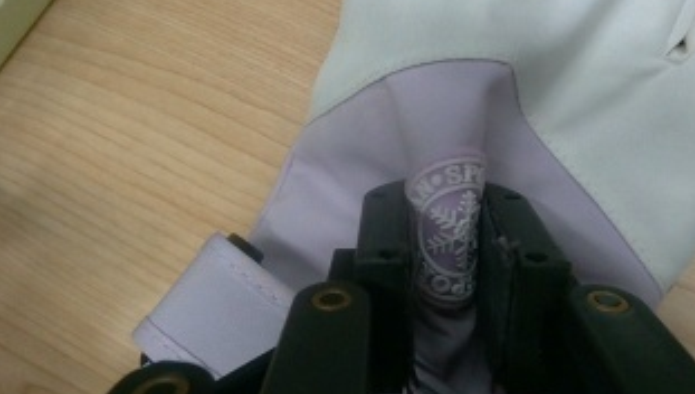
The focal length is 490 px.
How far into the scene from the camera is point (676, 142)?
9.9 cm

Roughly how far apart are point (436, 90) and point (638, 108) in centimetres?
4.7

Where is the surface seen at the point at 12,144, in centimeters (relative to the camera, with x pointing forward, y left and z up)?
(21.7, 14.0, 2.2)

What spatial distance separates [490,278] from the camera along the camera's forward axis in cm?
8.2

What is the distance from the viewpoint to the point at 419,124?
0.091m

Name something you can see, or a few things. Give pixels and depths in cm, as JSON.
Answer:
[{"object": "top glove", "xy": [588, 70], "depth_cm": 9.9}]

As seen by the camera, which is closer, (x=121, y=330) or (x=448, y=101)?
(x=448, y=101)

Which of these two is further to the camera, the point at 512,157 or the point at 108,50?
the point at 108,50

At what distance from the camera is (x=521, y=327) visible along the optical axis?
2.89 inches

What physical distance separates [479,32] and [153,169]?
0.147m

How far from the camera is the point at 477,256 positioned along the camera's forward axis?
90 millimetres

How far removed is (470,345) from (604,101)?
0.194ft

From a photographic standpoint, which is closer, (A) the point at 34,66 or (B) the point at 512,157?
(B) the point at 512,157

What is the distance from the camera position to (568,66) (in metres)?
0.098

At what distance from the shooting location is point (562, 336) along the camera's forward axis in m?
0.068

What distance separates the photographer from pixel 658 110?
98 millimetres

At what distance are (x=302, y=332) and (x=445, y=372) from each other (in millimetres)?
42

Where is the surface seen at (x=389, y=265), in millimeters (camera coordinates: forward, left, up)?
(73, -7, -10)
